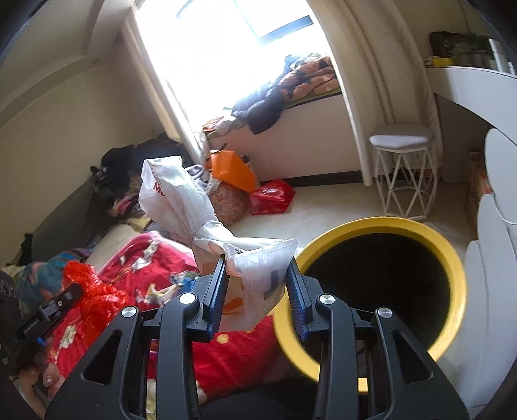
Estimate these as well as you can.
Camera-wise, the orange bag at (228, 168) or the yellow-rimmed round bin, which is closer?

The yellow-rimmed round bin

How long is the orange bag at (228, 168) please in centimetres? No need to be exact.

Roughly 41 cm

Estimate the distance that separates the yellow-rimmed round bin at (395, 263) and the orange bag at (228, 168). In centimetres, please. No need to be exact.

Roughly 136 cm

